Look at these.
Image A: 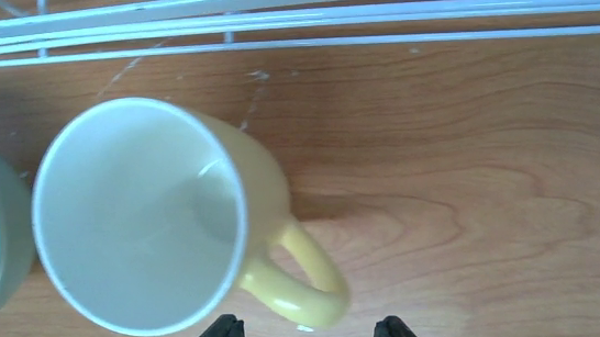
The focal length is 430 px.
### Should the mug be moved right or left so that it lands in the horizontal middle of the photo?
right

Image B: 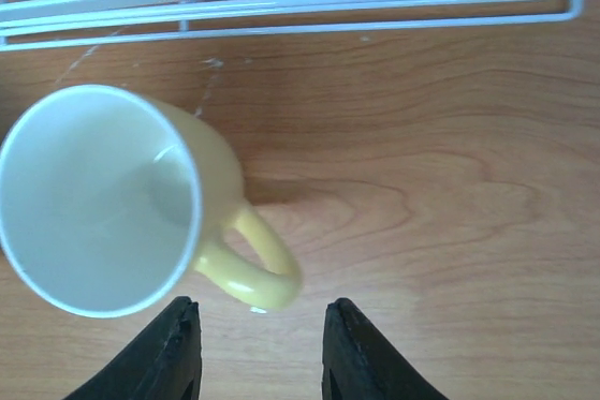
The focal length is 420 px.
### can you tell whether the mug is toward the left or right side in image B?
left

